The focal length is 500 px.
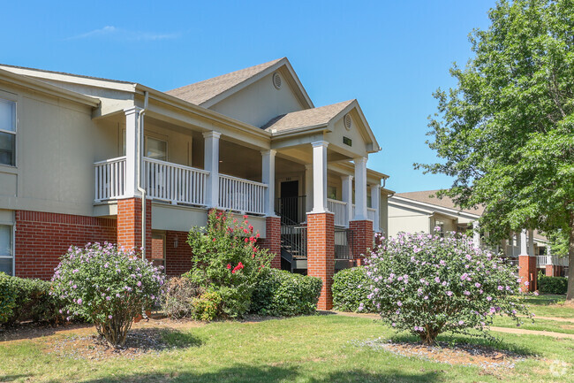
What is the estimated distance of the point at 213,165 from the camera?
13.6m

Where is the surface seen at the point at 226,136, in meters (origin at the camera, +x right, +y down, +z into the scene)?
(-1.73, -1.57, 14.39)

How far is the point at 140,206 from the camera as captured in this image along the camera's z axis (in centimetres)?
1116

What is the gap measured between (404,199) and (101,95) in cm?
2404

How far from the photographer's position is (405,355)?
26.2ft

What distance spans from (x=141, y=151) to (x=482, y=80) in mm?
14507

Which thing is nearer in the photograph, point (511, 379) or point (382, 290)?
point (511, 379)

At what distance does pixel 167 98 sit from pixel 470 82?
14184mm

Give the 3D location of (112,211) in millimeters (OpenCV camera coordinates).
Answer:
(-4059, 473, 11711)

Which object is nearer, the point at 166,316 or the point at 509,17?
the point at 166,316

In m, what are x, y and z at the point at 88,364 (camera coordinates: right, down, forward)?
(-2.81, 2.45, 7.13)

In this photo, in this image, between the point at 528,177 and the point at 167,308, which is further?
the point at 528,177

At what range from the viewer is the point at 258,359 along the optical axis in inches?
304

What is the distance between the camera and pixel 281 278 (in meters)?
12.9

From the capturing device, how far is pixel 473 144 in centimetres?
2114

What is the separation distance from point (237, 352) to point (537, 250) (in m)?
44.5

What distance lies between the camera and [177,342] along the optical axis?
869 cm

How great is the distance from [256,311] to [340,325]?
238cm

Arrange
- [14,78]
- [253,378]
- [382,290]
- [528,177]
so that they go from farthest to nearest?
1. [528,177]
2. [14,78]
3. [382,290]
4. [253,378]

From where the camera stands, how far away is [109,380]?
639 centimetres

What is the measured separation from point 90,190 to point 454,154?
51.9 ft

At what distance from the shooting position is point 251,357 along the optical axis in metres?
7.84

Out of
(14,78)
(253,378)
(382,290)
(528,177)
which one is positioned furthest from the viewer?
(528,177)
